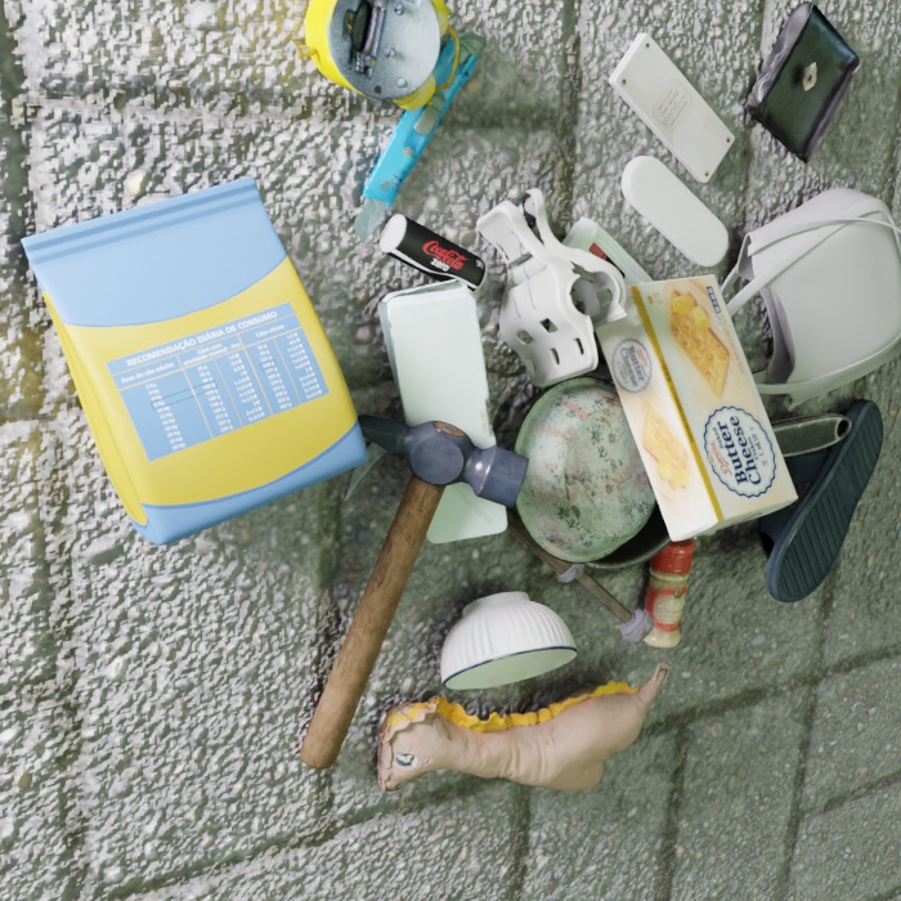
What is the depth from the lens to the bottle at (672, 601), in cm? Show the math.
Edges: (675, 542), (657, 648)
Real size parallel to the image plane ≈ 10.5 cm
Apparent size = √((675 − 657)² + (648 − 542)²) = 108 px
Focal length ≈ 1180 px
Distance = focal length × real size / apparent size = 1180 × 10.5 / 108 = 114.7 cm
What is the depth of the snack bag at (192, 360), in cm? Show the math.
Edges: (140, 206), (254, 509)
Real size parallel to the image plane ≈ 21.5 cm
Apparent size = √((254 − 140)² + (509 − 206)²) = 324 px
Distance = focal length × real size / apparent size = 1180 × 21.5 / 324 = 78.3 cm
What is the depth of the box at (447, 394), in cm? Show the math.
Edges: (420, 286), (472, 539)
Real size parallel to the image plane ≈ 19.7 cm
Apparent size = √((472 − 420)² + (539 − 286)²) = 258 px
Distance = focal length × real size / apparent size = 1180 × 19.7 / 258 = 90.1 cm
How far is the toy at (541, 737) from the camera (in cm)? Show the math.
Edges: (377, 763), (645, 720)
Real size parallel to the image plane ≈ 24.5 cm
Apparent size = √((645 − 377)² + (763 − 720)²) = 271 px
Distance = focal length × real size / apparent size = 1180 × 24.5 / 271 = 106.7 cm
